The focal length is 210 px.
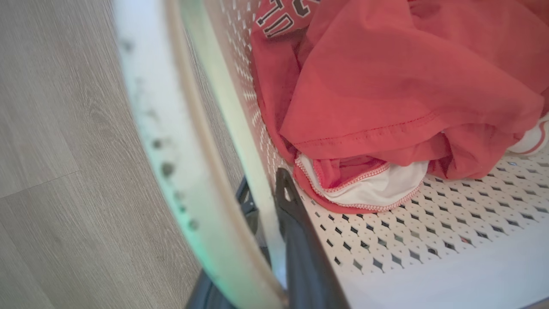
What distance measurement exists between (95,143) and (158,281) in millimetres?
291

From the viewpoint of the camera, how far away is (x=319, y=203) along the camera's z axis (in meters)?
0.173

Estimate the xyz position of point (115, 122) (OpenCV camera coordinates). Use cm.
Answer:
(-27.1, -4.2, 35.3)

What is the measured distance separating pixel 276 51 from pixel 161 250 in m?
0.424

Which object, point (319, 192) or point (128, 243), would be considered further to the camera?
point (128, 243)

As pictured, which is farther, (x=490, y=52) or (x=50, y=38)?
(x=50, y=38)

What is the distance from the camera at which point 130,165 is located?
36.6cm

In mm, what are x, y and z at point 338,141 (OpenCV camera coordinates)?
(47, -4, 150)

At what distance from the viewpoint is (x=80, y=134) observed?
0.348 m

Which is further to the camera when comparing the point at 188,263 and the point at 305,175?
the point at 188,263

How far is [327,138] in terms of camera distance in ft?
0.493

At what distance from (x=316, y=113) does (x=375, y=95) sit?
3.9cm

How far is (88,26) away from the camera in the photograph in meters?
0.326

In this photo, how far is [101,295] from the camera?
40.1 centimetres

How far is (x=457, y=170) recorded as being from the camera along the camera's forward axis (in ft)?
0.556

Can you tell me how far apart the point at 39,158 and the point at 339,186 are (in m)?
0.495

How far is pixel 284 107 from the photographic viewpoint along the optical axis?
164 mm
